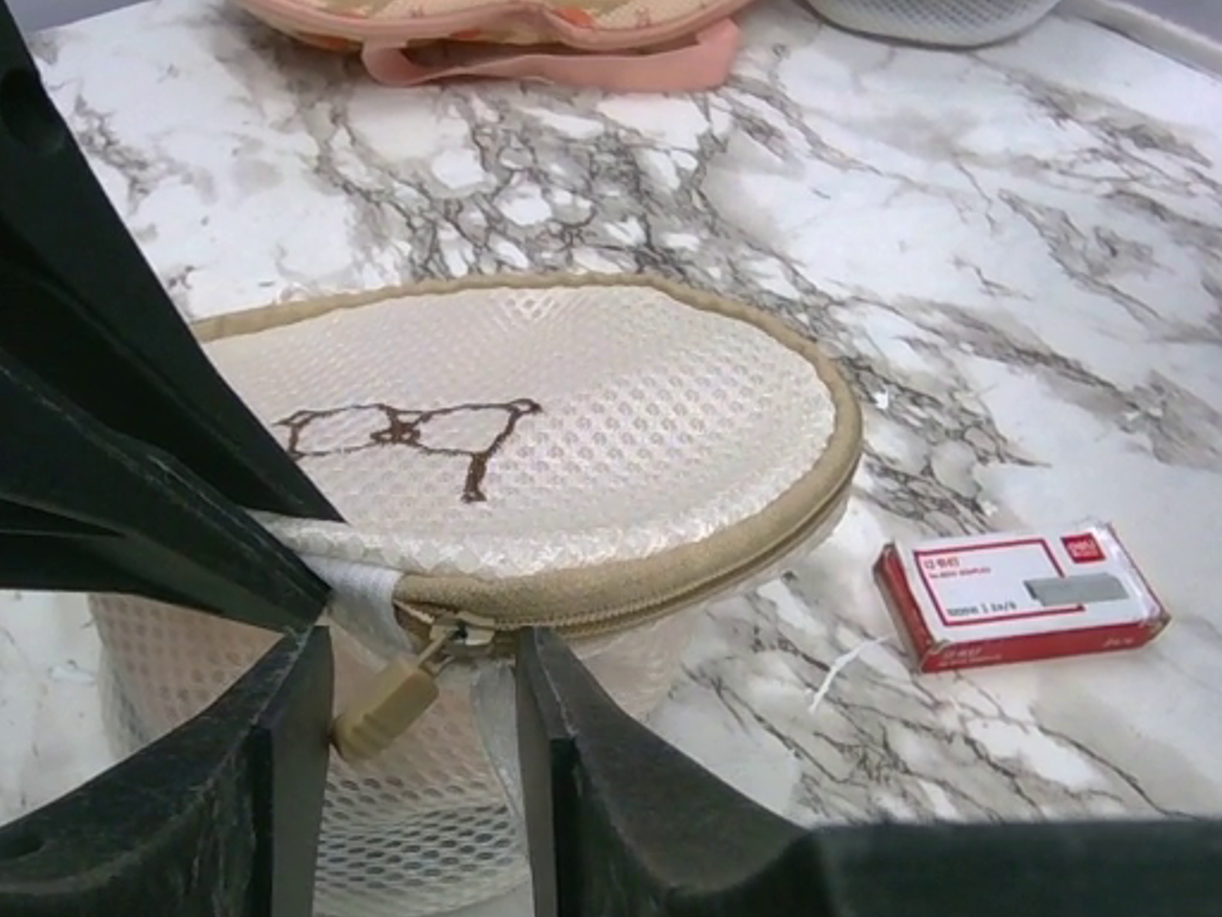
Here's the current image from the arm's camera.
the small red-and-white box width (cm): 3.9
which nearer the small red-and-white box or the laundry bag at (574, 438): laundry bag
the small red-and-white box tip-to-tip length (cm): 7.2
